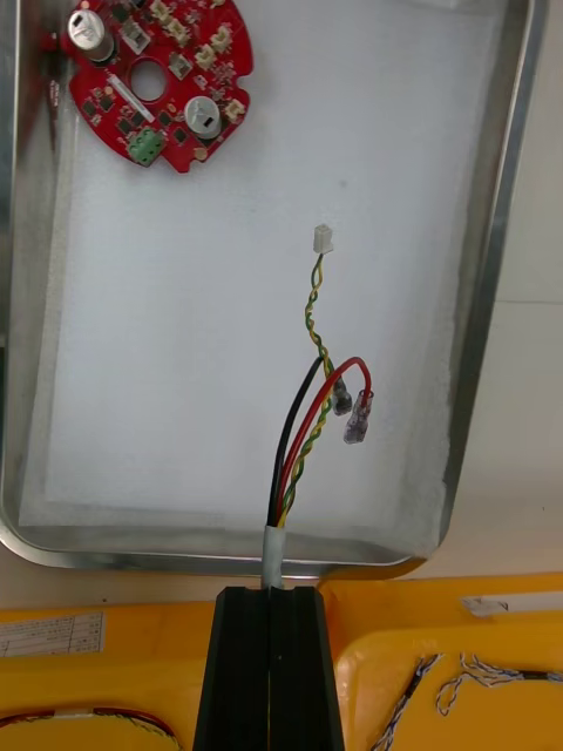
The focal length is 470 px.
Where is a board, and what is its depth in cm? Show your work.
Position in the image: (154, 83)
Edge pixels: (70, 86), (238, 86)
Apparent size = 238 - 70 = 168 px
Physical size ≈ 8.4 cm
Distance = focal length × physical size / apparent size = 470 × 8.4 / 168 = 23.5 cm
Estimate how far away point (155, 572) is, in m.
0.254
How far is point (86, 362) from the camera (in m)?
0.254
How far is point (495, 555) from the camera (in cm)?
32.1
